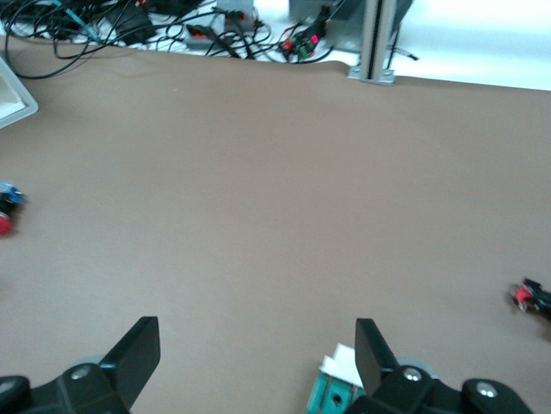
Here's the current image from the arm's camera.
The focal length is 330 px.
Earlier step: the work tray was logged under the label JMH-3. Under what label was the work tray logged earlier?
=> JMH-3
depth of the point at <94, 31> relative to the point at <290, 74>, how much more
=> 182 mm
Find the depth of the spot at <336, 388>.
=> 280 mm
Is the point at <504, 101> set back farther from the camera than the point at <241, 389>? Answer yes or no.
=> Yes
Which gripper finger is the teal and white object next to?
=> The teal and white object is next to the right gripper finger.
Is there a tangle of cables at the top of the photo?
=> Yes, there is.
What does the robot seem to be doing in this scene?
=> It seems to be holding its open gripper over a table with a few small objects on it, perhaps getting ready to pick one up.
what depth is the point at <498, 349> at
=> 328 mm
